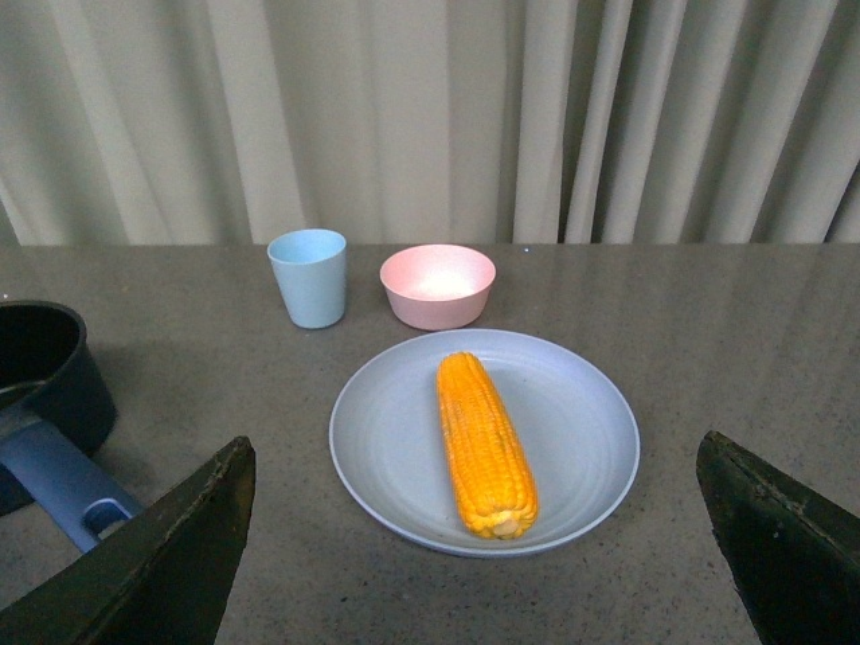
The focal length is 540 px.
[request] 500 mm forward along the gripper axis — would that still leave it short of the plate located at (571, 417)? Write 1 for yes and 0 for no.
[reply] 0
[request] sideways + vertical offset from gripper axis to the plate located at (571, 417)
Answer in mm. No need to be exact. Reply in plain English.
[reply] The in-plane displacement from the gripper axis to the plate located at (571, 417) amounts to 103 mm to the right and 202 mm down.
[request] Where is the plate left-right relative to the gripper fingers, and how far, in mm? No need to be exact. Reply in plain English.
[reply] The side offset from the fingertips to the plate works out to 103 mm to the right.
